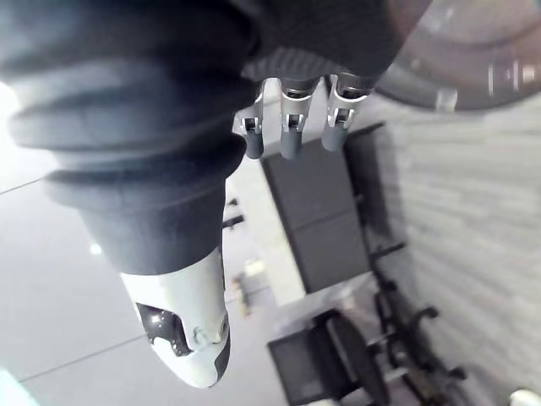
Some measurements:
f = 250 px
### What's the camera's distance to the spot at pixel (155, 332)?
63 mm

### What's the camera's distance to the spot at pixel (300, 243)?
1047 mm

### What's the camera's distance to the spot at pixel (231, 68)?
47 mm

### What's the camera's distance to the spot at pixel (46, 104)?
38 mm

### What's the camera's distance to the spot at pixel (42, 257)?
1233 mm

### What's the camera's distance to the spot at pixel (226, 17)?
41 mm

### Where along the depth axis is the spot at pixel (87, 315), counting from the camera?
1314 mm

